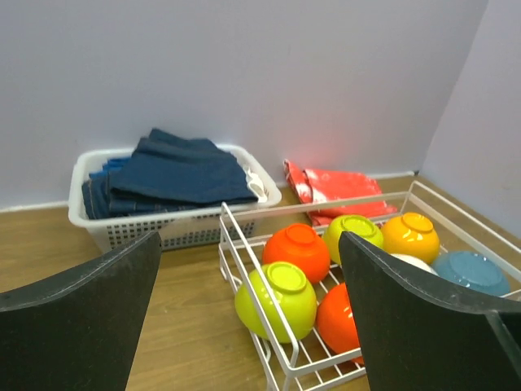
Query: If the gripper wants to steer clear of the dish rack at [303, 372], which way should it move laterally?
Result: left
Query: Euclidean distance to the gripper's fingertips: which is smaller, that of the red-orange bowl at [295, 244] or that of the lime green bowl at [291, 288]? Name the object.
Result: the lime green bowl
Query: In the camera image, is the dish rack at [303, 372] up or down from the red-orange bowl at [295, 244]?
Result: down
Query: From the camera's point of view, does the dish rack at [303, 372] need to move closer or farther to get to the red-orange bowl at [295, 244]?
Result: farther
